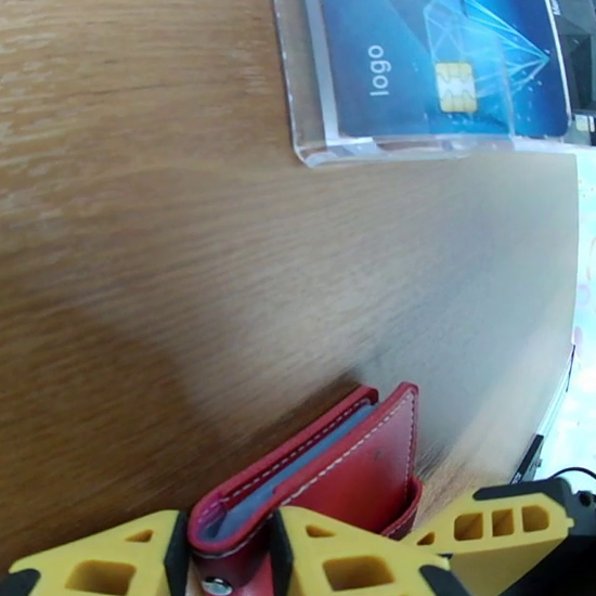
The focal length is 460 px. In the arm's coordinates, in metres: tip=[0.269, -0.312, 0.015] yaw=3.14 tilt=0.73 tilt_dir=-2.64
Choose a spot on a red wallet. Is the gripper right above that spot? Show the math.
Red wallet: at (341, 471)
Going straight down, the gripper lands at: (246, 518)
Offset right in the image ~ 0.025 m
Offset up in the image ~ 0.004 m
Image right, in the arm's axes = (cos(yaw), sin(yaw)) = (cos(3.14), sin(3.14)) = (-1.000, 0.002)
Image up, in the arm's axes = (-sin(yaw), cos(yaw)) = (-0.002, -1.000)
Move = offset right * image right + offset up * image up = 0.025 * (-1.000, 0.002) + 0.004 * (-0.002, -1.000) = (-0.025, -0.004) m
Target = tip + move = (0.269, -0.312) + (-0.025, -0.004) = (0.244, -0.316) m
Length of the move = sqrt((-0.025)**2 + (-0.004)**2) = 0.025 m
Lined up (within 0.02 m)? 0.025 >= 0.02, so no
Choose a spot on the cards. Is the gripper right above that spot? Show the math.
Cards: at (428, 50)
Going straight down, the gripper lands at: (246, 518)
Offset right in the image ~ 0.029 m
Offset up in the image ~ 0.099 m
Image right, in the arm's axes = (cos(yaw), sin(yaw)) = (cos(3.14), sin(3.14)) = (-1.000, 0.002)
Image up, in the arm's axes = (-sin(yaw), cos(yaw)) = (-0.002, -1.000)
Move = offset right * image right + offset up * image up = 0.029 * (-1.000, 0.002) + 0.099 * (-0.002, -1.000) = (-0.029, -0.099) m
Target = tip + move = (0.269, -0.312) + (-0.029, -0.099) = (0.240, -0.411) m
Length of the move = sqrt((-0.029)**2 + (-0.099)**2) = 0.103 m
Lined up (within 0.02 m)? 0.103 >= 0.02, so no
